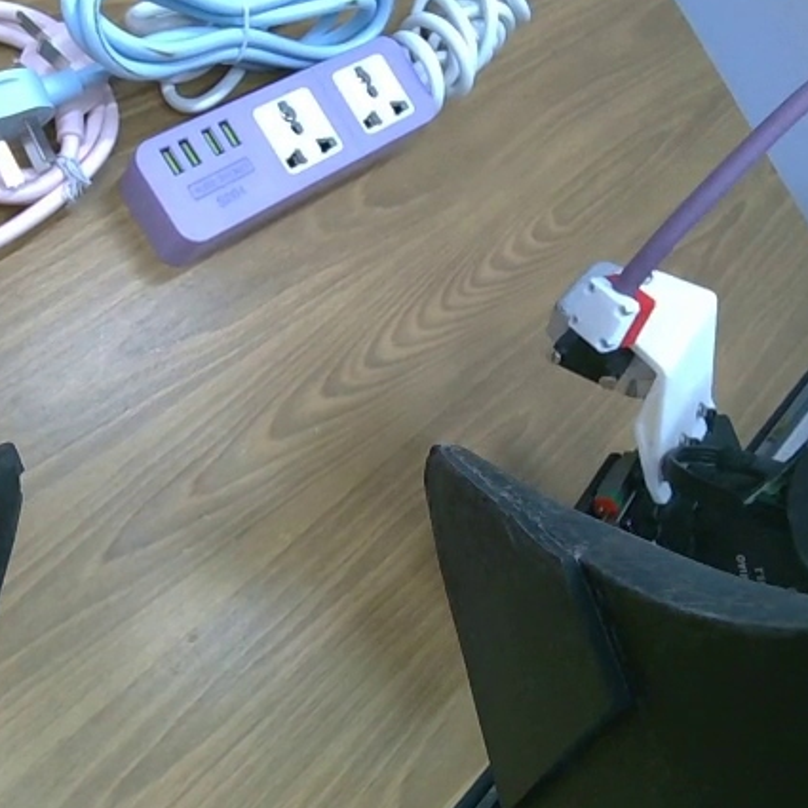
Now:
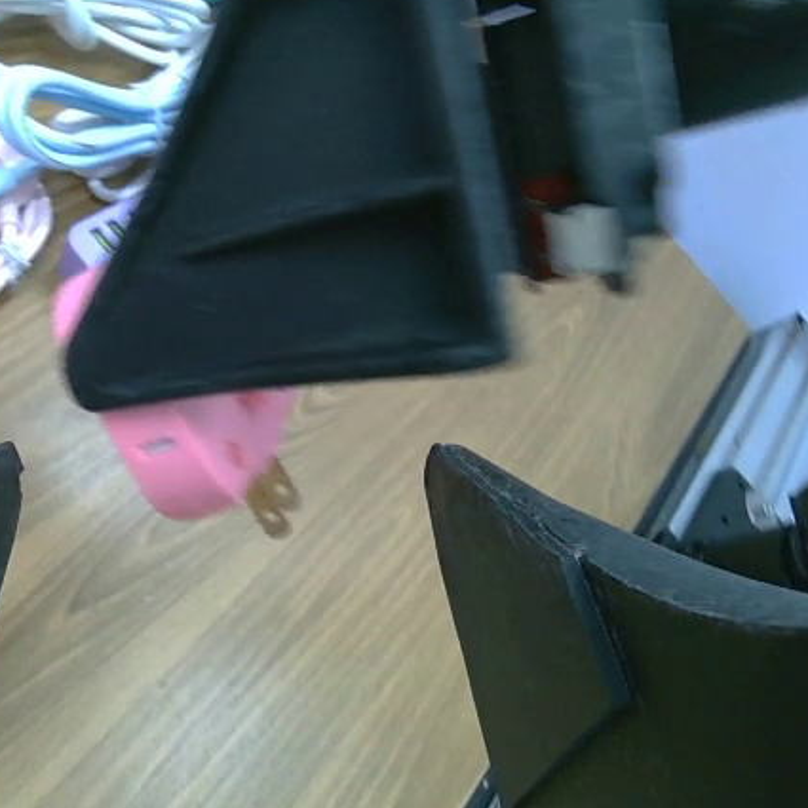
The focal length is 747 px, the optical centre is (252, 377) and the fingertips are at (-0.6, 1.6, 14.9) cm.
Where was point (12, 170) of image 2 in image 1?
[78, 73]
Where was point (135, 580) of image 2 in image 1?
[175, 531]
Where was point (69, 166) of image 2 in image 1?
[141, 75]
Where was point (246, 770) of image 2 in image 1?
[267, 728]
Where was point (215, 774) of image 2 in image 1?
[238, 729]
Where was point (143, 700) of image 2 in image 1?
[173, 652]
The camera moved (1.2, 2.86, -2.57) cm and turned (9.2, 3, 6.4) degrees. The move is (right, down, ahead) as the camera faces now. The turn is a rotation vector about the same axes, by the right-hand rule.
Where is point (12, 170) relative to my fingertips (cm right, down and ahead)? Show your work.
Match in image 1: (78, 73)
Lens distortion: small
Corrected for the turn = (78, 73) rotated by (-9.2, -3, -6.4) degrees = (20, 224)
Parallax in y = 224 - 170 = 54 px
Pixels from centre = 224 - 377 = -153 px
Depth = (focal length * move down - pixels from centre * move ahead) / parallax = (747 * 2.86 - (-153) * (-2.57)) / 54 = (2136.42 - 393.21) / 54 = 1743.21 / 54 = 32.3 cm
Right of the camera ~ -10.5 cm
Down from the camera ~ -9.1 cm
From the fingertips = (right, down, depth) - fingertips = (-10.5, -9.1, 32.3) - (-0.6, 1.6, 14.9) = (-9.9, -10.7, 17.4) cm
Between the fingers? no
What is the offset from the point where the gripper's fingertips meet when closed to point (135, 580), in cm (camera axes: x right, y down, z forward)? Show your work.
Match in image 1: (175, 531)
Lens distortion: small
Corrected for the turn = (175, 531) rotated by (-9.2, -3, -6.4) degrees = (156, 673)
Parallax in y = 673 - 580 = 93 px
Pixels from centre = 673 - 377 = 296 px
Depth = (focal length * move down - pixels from centre * move ahead) / parallax = (747 * 2.86 - 296 * (-2.57)) / 93 = (2136.42 - (-760.72)) / 93 = 2897.14 / 93 = 31.2 cm
Right of the camera = (x - centre x) * depth / focal length = (135 - 252) * 31.2 / 747 = -4.9 cm
Down from the camera = (y - centre y) * depth / focal length = (580 - 377) * 31.2 / 747 = 8.5 cm
From the fingertips = (right, down, depth) - fingertips = (-4.9, 8.5, 31.2) - (-0.6, 1.6, 14.9) = (-4.3, 6.9, 16.3) cm
Between the fingers? no
